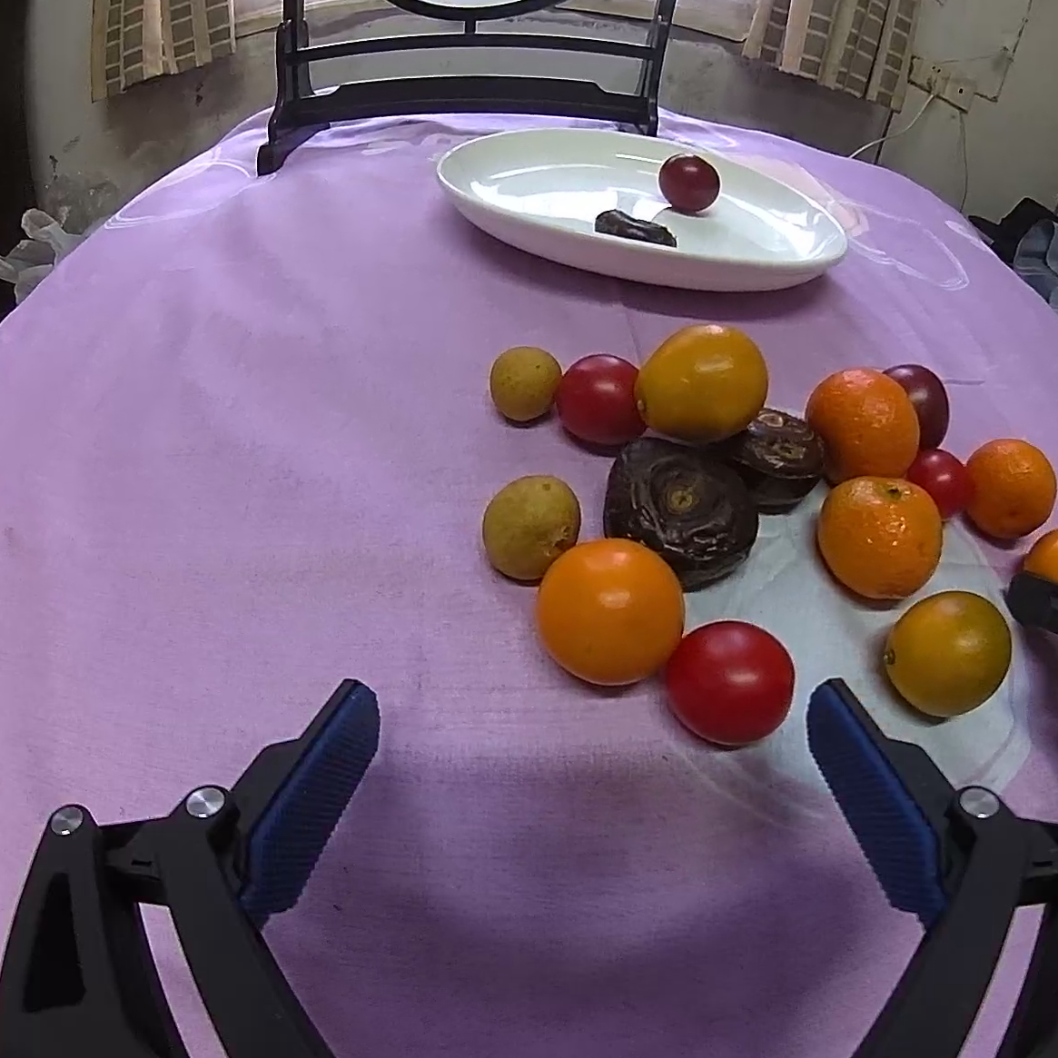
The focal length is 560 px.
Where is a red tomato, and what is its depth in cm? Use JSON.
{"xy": [730, 682], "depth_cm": 11.9}
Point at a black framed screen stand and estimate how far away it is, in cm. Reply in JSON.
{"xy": [472, 96], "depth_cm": 39.2}
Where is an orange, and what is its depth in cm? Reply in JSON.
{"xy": [608, 609], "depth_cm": 11.9}
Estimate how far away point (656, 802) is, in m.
0.12
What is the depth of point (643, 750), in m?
0.13
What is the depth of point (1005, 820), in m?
0.06
